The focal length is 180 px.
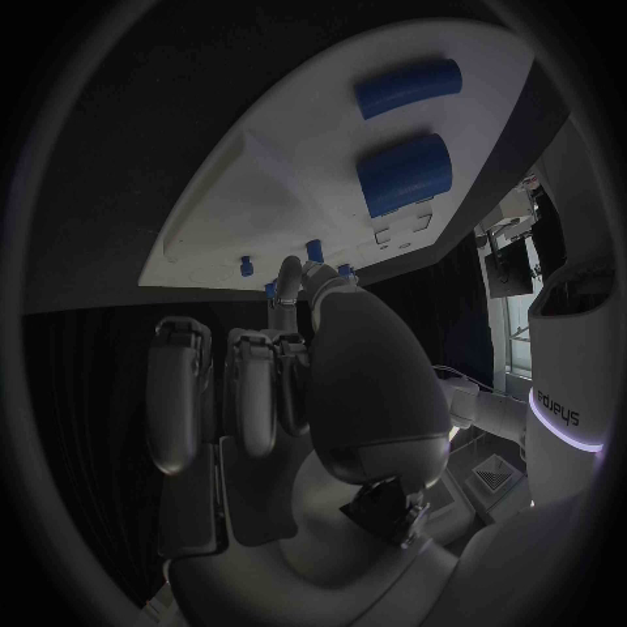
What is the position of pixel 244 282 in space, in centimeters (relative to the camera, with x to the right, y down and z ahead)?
(-11.6, -4.0, 29.7)

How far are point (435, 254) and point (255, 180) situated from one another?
1.919 ft

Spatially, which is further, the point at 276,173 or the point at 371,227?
the point at 371,227

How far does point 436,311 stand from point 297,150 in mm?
1536

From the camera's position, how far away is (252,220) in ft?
0.386

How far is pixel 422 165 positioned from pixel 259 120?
0.094 metres

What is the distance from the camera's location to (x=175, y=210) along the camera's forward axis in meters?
0.098

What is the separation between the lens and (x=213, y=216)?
0.098 metres

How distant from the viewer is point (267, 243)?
157mm

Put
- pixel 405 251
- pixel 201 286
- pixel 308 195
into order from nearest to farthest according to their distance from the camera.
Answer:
pixel 308 195 → pixel 201 286 → pixel 405 251

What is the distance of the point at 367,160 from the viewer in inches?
3.79

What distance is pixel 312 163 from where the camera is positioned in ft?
0.329

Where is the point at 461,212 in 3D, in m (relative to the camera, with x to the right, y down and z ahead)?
(0.240, -0.125, 0.202)

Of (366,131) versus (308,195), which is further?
(308,195)

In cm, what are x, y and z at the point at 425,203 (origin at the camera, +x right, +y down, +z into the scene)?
(11.3, -8.5, 14.0)

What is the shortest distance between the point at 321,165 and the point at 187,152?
3.30 inches

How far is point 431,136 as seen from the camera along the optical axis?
0.074 metres

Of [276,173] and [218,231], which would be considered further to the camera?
[218,231]

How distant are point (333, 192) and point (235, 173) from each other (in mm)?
84

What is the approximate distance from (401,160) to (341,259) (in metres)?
0.215

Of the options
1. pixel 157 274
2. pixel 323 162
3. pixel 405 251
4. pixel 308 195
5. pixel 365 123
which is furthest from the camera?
pixel 405 251

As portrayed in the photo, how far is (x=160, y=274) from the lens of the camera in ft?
0.538

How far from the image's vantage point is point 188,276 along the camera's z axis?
0.644 feet
